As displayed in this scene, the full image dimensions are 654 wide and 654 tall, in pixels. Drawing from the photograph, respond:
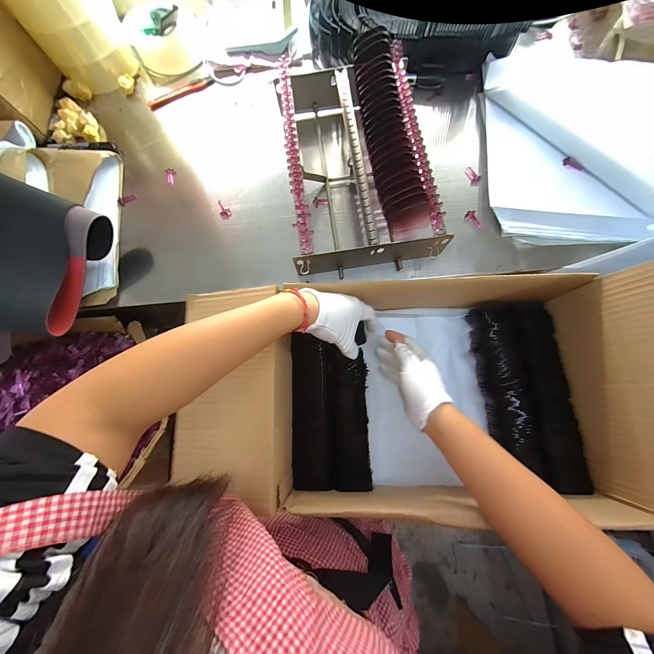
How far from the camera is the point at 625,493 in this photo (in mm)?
329

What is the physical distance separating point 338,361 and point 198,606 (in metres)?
0.295

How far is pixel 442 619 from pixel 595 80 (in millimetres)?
1664

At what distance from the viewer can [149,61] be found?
0.522 metres

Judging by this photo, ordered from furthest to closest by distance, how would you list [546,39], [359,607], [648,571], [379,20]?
1. [648,571]
2. [546,39]
3. [379,20]
4. [359,607]

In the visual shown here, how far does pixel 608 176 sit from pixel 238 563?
0.663 metres

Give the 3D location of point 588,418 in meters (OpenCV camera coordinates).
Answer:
(0.346, 0.121, 0.368)

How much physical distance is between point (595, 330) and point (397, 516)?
34.0 centimetres

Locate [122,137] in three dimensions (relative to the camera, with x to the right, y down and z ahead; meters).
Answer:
(-0.406, -0.378, 0.554)

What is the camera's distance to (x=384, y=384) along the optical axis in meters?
0.456

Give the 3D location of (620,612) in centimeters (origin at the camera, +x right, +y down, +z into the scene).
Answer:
(22.1, 21.5, 21.0)

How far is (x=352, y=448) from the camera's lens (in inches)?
15.45

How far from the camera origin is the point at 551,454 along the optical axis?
387mm

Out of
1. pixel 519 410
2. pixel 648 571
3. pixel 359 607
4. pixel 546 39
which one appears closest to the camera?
pixel 359 607

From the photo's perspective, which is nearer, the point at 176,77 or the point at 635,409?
the point at 635,409

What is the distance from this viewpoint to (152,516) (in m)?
0.196

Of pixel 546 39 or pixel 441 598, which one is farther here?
pixel 441 598

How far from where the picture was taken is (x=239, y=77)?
0.525 meters

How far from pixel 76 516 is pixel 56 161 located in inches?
22.21

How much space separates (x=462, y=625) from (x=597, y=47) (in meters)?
1.763

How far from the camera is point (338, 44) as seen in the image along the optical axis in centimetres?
48.0

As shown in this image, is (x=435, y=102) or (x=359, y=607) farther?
(x=435, y=102)

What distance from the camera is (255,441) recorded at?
0.330 meters
